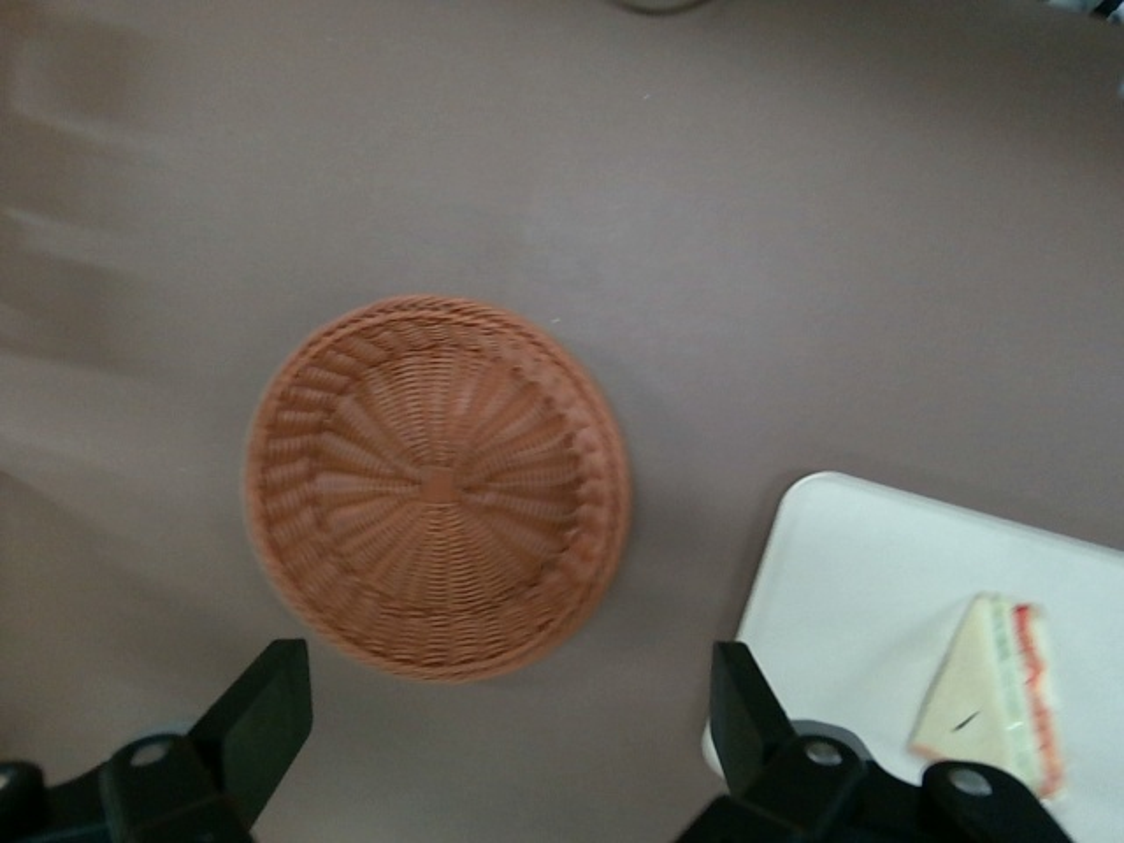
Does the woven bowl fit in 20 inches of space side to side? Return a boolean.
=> True
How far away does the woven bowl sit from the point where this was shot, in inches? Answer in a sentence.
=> The woven bowl has a depth from the camera of 21.6 inches.
